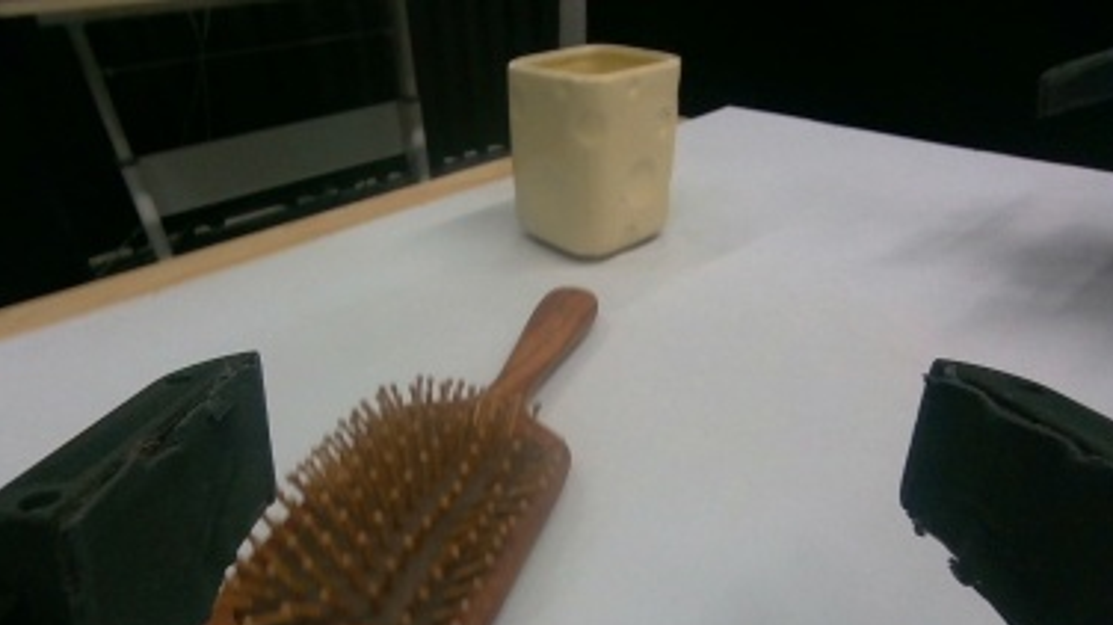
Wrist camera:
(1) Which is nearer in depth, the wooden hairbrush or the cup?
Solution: the wooden hairbrush
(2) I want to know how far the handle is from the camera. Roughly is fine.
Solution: around 32 cm
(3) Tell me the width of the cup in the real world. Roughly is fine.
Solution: around 10 cm
